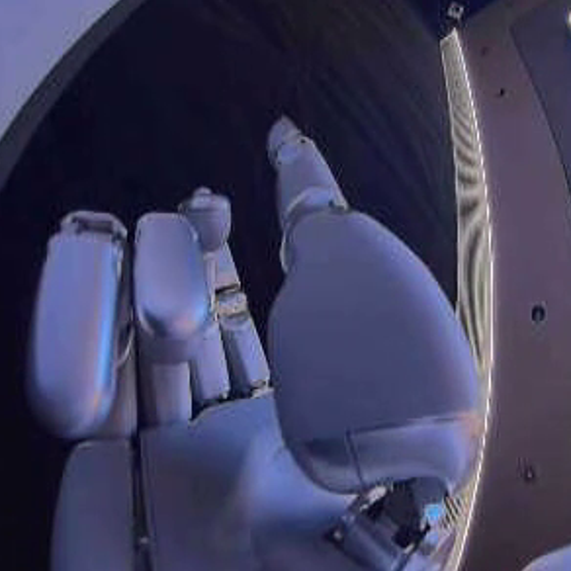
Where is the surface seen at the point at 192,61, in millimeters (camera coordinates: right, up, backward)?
(-262, 500, -595)

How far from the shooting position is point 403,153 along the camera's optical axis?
45.56 inches

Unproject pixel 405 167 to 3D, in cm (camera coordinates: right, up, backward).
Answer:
(59.7, 45.1, -115.5)

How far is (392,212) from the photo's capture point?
1046 millimetres

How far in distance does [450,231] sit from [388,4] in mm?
1389

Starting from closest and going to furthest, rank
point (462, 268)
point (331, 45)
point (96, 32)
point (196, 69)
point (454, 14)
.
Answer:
point (96, 32) < point (196, 69) < point (331, 45) < point (462, 268) < point (454, 14)

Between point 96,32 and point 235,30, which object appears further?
point 235,30

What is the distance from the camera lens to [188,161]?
23.37 inches

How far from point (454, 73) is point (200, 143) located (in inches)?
96.92

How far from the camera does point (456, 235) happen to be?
1427 millimetres

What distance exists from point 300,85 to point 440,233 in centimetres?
101.4

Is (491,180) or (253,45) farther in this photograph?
(491,180)

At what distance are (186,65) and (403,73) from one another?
136.1cm

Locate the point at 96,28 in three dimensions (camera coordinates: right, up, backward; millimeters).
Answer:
(-204, 215, -179)

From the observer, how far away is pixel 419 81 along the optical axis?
142.2 cm

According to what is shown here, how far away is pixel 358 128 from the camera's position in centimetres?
97.2

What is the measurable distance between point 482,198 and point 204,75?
175.6 cm

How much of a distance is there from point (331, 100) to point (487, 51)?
2024mm

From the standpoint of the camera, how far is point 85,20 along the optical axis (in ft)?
0.49

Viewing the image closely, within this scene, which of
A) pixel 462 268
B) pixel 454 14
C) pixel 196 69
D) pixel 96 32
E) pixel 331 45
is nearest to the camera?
pixel 96 32

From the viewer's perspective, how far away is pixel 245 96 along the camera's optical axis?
69.1 cm

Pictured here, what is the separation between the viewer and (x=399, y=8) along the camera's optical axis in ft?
4.88

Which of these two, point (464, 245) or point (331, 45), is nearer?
point (331, 45)
